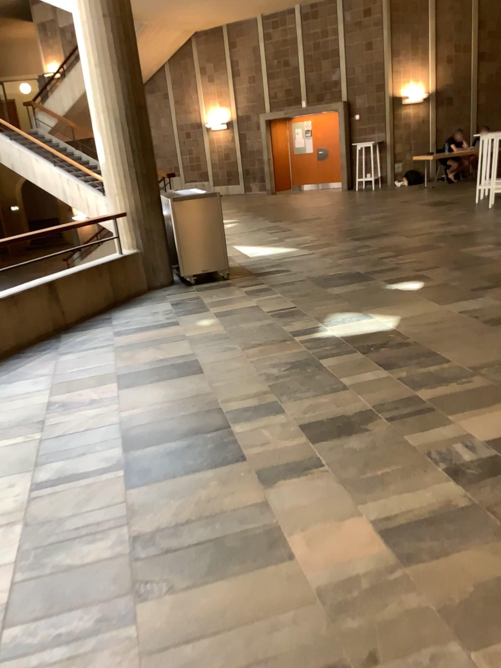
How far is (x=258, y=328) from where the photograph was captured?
4.60 m

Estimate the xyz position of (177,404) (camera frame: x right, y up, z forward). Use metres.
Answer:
(-0.44, -0.48, 3.41)

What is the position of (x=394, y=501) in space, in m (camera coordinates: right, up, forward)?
(0.60, -0.73, 2.30)

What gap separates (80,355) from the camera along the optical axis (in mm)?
4461

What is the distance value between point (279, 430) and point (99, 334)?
8.22 ft

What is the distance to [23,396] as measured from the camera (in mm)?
3779

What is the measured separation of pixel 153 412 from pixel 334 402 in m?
1.08

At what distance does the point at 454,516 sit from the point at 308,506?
1.90 ft

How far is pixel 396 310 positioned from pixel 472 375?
4.66 feet

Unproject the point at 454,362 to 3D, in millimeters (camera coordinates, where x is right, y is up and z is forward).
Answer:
(1310, -231, 3535)

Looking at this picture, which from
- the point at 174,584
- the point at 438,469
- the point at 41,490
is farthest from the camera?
the point at 41,490

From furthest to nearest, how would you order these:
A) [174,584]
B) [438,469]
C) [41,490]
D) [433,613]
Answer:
[41,490], [438,469], [174,584], [433,613]

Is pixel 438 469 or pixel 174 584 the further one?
pixel 438 469

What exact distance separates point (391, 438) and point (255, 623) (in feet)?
4.14

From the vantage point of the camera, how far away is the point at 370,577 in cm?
193

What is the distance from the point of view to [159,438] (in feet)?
9.93

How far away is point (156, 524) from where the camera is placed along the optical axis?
2.32 m

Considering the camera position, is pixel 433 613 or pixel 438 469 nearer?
pixel 433 613

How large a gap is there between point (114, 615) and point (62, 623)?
18 cm

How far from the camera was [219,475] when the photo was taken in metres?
2.64

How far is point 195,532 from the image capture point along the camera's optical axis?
225 centimetres

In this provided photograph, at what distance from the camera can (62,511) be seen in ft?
8.12

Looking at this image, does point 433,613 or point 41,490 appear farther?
point 41,490
